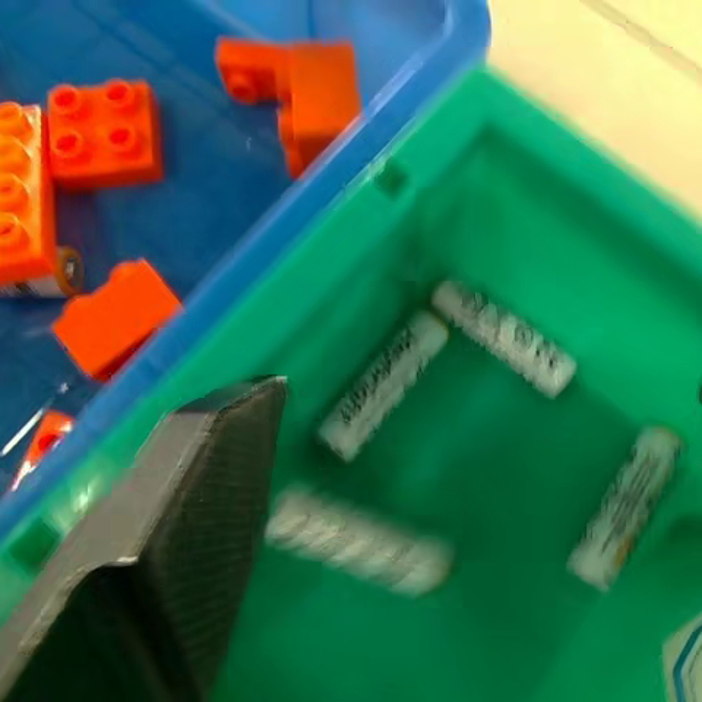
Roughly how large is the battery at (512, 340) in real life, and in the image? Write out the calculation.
Real span ≈ 5.0 cm
Opposite edges: (440, 285), (567, 382)
Apparent span = √((567 − 440)² + (382 − 285)²) = 160 px
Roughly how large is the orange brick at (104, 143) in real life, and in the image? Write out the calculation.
Real span ≈ 3.3 cm
Opposite edges: (99, 87), (109, 186)
Apparent span = √((109 − 99)² + (186 − 87)²) = 100 px
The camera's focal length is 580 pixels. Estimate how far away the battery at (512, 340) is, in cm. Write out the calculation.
Distance from the camera = focal length × real span / apparent span = 580 × 5.0 / 160 = 18.1 cm
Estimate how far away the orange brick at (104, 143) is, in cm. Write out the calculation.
Distance from the camera = focal length × real span / apparent span = 580 × 3.3 / 100 = 19.1 cm
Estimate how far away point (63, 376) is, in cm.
17.0
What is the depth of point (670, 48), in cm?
23.5
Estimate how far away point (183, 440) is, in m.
0.070
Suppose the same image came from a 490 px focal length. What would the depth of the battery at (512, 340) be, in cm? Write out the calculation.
Distance from the camera = focal length × real span / apparent span = 490 × 5.0 / 160 = 15.3 cm
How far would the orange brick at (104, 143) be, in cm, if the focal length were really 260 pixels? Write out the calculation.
Distance from the camera = focal length × real span / apparent span = 260 × 3.3 / 100 = 8.6 cm
